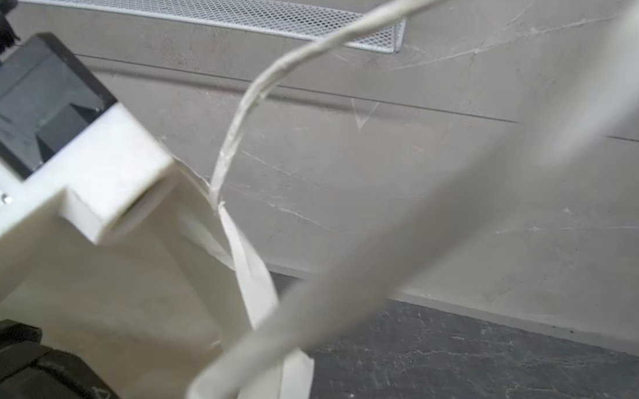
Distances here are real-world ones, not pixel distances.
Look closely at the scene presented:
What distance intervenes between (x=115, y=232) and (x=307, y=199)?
0.425 meters

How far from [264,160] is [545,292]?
403 millimetres

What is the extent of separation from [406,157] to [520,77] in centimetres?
13.1

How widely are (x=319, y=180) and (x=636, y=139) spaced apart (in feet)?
1.093

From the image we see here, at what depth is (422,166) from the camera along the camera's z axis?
48.7cm

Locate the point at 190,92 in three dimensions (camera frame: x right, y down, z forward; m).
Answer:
(-0.163, -0.121, 0.485)

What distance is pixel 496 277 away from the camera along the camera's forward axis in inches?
20.98

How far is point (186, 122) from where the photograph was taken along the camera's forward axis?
50.1cm

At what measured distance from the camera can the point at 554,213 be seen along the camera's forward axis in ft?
1.612

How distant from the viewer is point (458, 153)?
476 millimetres

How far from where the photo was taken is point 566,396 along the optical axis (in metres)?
0.430

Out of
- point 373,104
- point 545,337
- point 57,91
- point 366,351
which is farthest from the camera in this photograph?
point 545,337

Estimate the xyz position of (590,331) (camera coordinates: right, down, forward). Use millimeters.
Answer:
(360, 170, 547)

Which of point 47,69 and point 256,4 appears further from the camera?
point 256,4

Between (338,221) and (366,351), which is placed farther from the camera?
(338,221)

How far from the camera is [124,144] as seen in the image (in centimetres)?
9.7

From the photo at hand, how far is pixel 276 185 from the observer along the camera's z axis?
52.0 centimetres

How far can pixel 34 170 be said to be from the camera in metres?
0.089

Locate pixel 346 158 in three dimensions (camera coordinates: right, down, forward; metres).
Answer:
(0.029, -0.044, 0.494)

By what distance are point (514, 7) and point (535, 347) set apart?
35.5 cm

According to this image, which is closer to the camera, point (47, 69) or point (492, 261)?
point (47, 69)

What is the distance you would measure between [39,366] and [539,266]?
553mm

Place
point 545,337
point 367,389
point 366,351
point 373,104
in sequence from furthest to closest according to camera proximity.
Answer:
1. point 545,337
2. point 373,104
3. point 366,351
4. point 367,389
